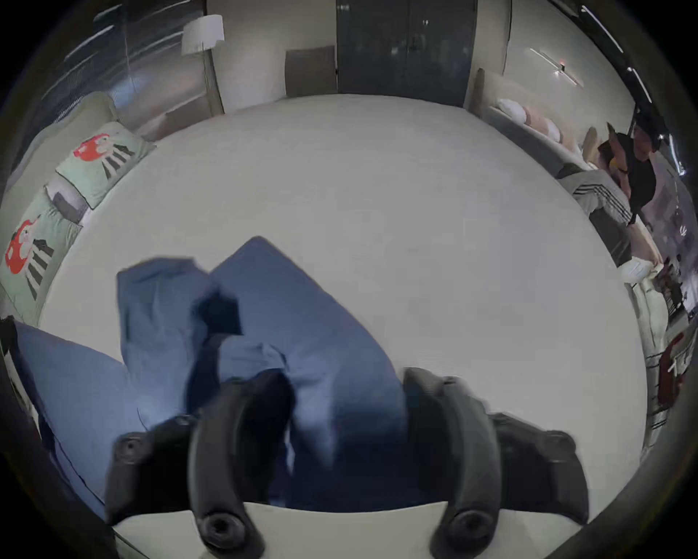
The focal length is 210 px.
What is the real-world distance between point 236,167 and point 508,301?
0.383 metres

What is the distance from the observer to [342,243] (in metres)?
0.167

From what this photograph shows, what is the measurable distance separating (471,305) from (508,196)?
0.217 metres

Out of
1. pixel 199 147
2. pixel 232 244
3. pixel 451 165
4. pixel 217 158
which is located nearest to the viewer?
pixel 232 244

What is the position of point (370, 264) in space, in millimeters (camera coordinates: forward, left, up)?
(155, -17, 12)

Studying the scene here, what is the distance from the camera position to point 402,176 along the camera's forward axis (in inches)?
8.98

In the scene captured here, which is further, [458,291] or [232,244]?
[232,244]

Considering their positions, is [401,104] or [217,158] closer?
[217,158]

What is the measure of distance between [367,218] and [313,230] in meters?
0.050

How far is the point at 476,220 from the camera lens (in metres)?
0.188

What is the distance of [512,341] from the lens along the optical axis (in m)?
0.122

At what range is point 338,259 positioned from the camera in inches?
6.22

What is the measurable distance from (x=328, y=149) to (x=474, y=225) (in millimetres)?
233

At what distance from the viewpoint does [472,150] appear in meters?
0.311

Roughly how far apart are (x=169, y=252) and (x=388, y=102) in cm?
79.2

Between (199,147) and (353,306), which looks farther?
(199,147)

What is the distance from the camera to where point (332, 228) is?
176 mm

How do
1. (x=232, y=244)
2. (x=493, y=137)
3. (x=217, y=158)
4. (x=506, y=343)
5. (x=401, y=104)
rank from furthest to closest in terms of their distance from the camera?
(x=401, y=104), (x=493, y=137), (x=217, y=158), (x=232, y=244), (x=506, y=343)

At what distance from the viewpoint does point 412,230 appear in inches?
6.94

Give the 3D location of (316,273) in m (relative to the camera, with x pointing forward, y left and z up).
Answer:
(0.151, 0.024, 0.006)

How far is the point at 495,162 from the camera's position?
11.47 inches

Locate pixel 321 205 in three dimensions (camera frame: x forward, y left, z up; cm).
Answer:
(19.5, 2.7, 7.4)

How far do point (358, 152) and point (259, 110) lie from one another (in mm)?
651
